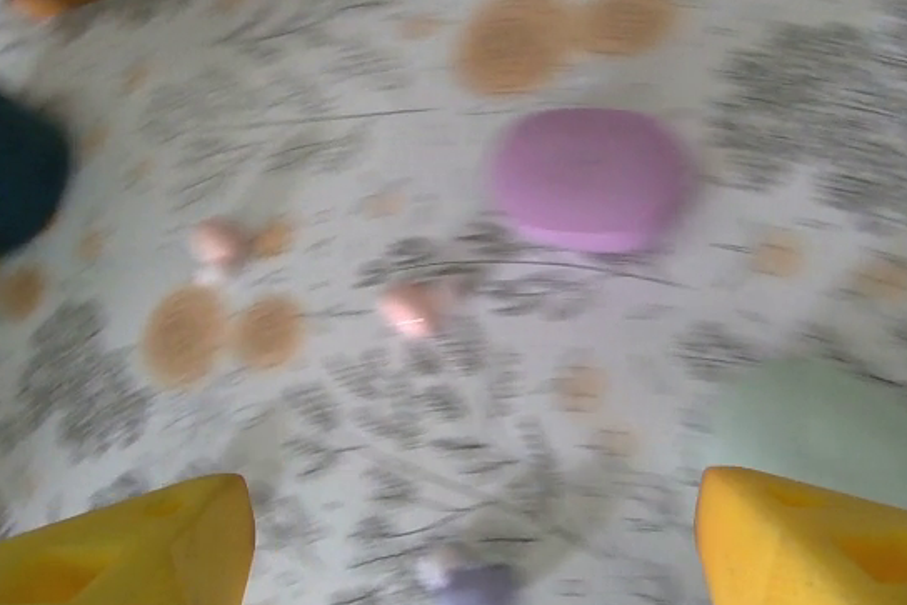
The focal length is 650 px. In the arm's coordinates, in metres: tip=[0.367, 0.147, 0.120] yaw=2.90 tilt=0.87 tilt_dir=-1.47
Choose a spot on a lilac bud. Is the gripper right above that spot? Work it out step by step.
Lilac bud: at (476, 590)
Spot straight below the gripper: (608, 502)
Offset right in the picture ~ -0.036 m
Offset up in the picture ~ -0.022 m
Picture right, in the arm's axes = (cos(yaw), sin(yaw)) = (cos(2.90), sin(2.90)) = (-0.971, 0.239)
Picture up, in the arm's axes = (-sin(yaw), cos(yaw)) = (-0.239, -0.971)
Move = offset right * picture right + offset up * picture up = -0.036 * (-0.971, 0.239) + (-0.022) * (-0.239, -0.971) = (0.040, 0.013) m
Target = tip + move = (0.367, 0.147) + (0.040, 0.013) = (0.407, 0.160) m
Length of the move = sqrt(0.040**2 + 0.013**2) = 0.042 m
Lined up (within 0.02 m)? 0.042 >= 0.02, so no
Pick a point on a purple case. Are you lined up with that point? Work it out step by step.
Purple case: at (587, 179)
Spot straight below the gripper: (608, 502)
Offset right in the picture ~ 0.007 m, ignoring height (the point only appears left of the landing spot because of the viewpoint)
Offset up in the picture ~ 0.087 m
Picture right, in the arm's axes = (cos(yaw), sin(yaw)) = (cos(2.90), sin(2.90)) = (-0.971, 0.239)
Picture up, in the arm's axes = (-sin(yaw), cos(yaw)) = (-0.239, -0.971)
Move = offset right * picture right + offset up * picture up = 0.007 * (-0.971, 0.239) + 0.087 * (-0.239, -0.971) = (-0.028, -0.083) m
Target = tip + move = (0.367, 0.147) + (-0.028, -0.083) = (0.339, 0.064) m
Length of the move = sqrt((-0.028)**2 + (-0.083)**2) = 0.088 m
Lined up (within 0.02 m)? 0.088 >= 0.02, so no
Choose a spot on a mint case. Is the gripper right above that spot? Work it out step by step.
Mint case: at (837, 440)
Spot straight below the gripper: (608, 502)
Offset right in the picture ~ 0.059 m
Offset up in the picture ~ 0.012 m
Picture right, in the arm's axes = (cos(yaw), sin(yaw)) = (cos(2.90), sin(2.90)) = (-0.971, 0.239)
Picture up, in the arm's axes = (-sin(yaw), cos(yaw)) = (-0.239, -0.971)
Move = offset right * picture right + offset up * picture up = 0.059 * (-0.971, 0.239) + 0.012 * (-0.239, -0.971) = (-0.060, 0.002) m
Target = tip + move = (0.367, 0.147) + (-0.060, 0.002) = (0.307, 0.149) m
Length of the move = sqrt((-0.060)**2 + 0.002**2) = 0.060 m
Lined up (within 0.02 m)? 0.060 >= 0.02, so no
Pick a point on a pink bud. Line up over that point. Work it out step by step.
Pink bud: at (412, 305)
Spot straight below the gripper: (608, 502)
Offset right in the picture ~ -0.056 m
Offset up in the picture ~ 0.061 m
Picture right, in the arm's axes = (cos(yaw), sin(yaw)) = (cos(2.90), sin(2.90)) = (-0.971, 0.239)
Picture up, in the arm's axes = (-sin(yaw), cos(yaw)) = (-0.239, -0.971)
Move = offset right * picture right + offset up * picture up = -0.056 * (-0.971, 0.239) + 0.061 * (-0.239, -0.971) = (0.040, -0.073) m
Target = tip + move = (0.367, 0.147) + (0.040, -0.073) = (0.407, 0.074) m
Length of the move = sqrt(0.040**2 + (-0.073)**2) = 0.083 m
Lined up before moving (within 0.02 m)? 0.083 >= 0.02, so no
